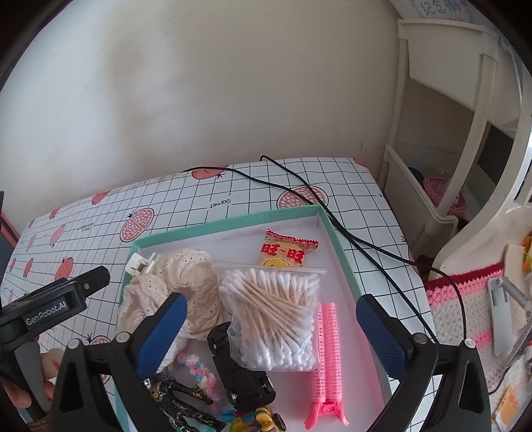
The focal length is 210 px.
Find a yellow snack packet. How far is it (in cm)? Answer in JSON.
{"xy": [281, 251], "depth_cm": 19.1}
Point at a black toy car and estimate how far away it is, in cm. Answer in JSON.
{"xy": [250, 389], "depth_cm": 11.5}
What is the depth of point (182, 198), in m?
0.300
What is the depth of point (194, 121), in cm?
33.7
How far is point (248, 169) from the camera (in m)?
0.326
